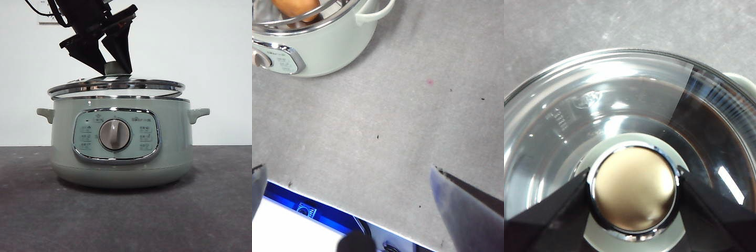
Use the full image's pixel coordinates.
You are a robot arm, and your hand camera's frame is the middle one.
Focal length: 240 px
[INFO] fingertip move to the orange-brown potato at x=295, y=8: left: 8.6 cm / up: 10.7 cm / forward: 28.2 cm
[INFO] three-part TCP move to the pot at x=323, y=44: left: 4.1 cm / up: 5.8 cm / forward: 23.3 cm
